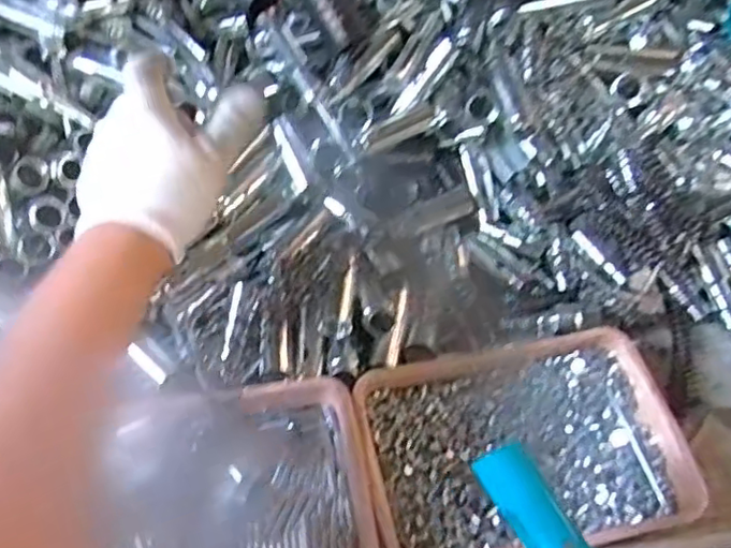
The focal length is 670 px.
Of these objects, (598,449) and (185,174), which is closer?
(185,174)

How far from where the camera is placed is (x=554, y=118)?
0.548 metres

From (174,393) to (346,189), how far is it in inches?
8.11

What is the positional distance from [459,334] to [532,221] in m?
0.102

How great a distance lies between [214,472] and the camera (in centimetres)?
45.2

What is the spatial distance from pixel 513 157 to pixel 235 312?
253 millimetres

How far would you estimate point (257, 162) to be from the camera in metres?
0.541

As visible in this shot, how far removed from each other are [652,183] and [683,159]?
2.03 inches

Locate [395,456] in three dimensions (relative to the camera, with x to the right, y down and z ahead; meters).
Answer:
(0.020, 0.126, 0.459)

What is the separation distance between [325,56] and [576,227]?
242 mm

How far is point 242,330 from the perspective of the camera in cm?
49.0

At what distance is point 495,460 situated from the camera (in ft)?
1.149

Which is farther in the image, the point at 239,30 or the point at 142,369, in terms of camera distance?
the point at 239,30

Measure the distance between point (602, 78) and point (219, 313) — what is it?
0.355m

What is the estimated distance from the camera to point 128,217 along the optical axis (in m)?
0.332

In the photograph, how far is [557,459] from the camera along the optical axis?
465 millimetres

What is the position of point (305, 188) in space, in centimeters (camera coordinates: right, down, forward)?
(-4.9, -6.7, 52.9)

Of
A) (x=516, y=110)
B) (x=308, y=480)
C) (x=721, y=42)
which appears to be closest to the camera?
(x=308, y=480)

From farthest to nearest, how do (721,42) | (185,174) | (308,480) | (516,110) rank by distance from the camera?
(721,42) → (516,110) → (308,480) → (185,174)

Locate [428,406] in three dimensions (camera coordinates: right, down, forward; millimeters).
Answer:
(44, 95, 480)

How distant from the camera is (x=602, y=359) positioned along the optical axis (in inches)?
19.76

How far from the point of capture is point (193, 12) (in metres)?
0.544

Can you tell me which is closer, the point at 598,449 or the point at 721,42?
the point at 598,449
